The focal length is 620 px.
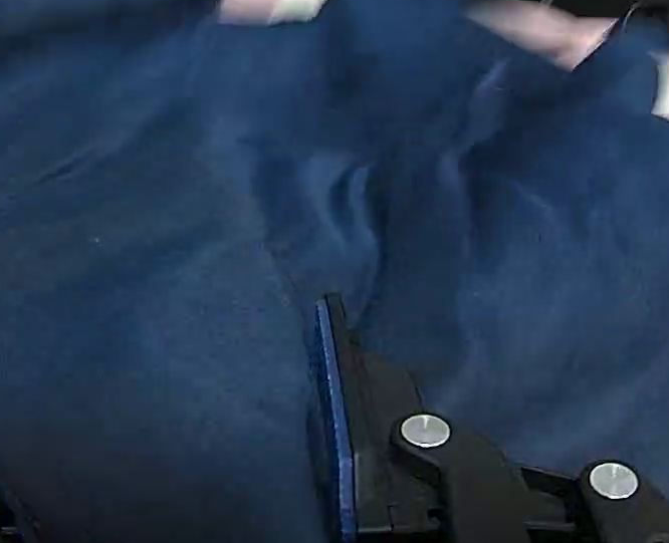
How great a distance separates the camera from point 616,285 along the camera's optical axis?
6.64 inches

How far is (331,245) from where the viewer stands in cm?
17.3

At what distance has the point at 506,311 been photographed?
6.44 inches

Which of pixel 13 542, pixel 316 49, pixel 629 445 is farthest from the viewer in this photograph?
pixel 316 49

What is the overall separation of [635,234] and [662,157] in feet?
0.127

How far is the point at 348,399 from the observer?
0.092 metres

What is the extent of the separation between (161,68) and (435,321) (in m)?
0.142

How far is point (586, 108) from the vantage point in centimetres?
21.0

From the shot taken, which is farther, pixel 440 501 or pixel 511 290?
pixel 511 290

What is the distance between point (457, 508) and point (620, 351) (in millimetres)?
106

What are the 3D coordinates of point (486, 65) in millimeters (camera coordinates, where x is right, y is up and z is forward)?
(59, 76, 221)

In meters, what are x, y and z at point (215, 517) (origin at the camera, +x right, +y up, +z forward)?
(-0.014, -0.032, 0.075)

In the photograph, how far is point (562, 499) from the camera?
0.079m

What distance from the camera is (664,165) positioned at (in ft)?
0.636

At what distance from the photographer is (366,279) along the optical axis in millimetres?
171

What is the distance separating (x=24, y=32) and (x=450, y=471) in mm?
245

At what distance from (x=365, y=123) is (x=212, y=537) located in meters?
0.159

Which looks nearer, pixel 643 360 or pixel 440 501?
pixel 440 501

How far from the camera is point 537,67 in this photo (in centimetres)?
22.4

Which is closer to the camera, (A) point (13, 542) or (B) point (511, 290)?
(A) point (13, 542)

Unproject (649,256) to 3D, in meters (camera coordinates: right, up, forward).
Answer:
(0.098, 0.001, 0.176)

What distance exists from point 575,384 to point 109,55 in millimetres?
217

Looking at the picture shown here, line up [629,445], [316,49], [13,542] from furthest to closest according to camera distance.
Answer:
[316,49] > [629,445] > [13,542]
